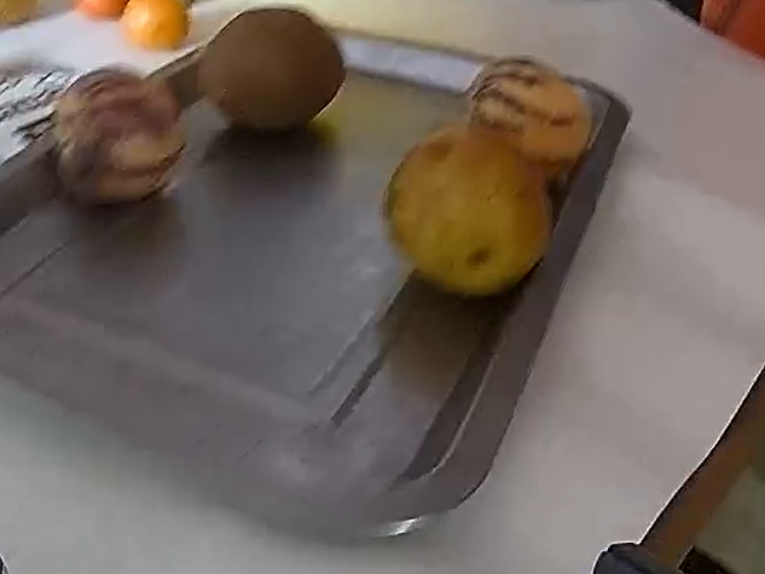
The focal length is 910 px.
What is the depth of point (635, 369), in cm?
27.5
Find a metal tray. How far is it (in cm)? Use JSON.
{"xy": [244, 322], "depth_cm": 28.4}
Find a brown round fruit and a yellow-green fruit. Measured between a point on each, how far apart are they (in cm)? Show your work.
Brown round fruit: pixel (272, 70), depth: about 36.9 cm
Yellow-green fruit: pixel (467, 207), depth: about 26.5 cm
Offset across the image: about 9.5 cm
Depth offset = 36.9 - 26.5 = 10.4 cm
Straight-line distance = sqrt(offset across the image^2 + depth offset^2) = sqrt(9.5^2 + 10.4^2) = 14.1 cm
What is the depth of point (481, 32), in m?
0.51
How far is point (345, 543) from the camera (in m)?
0.22
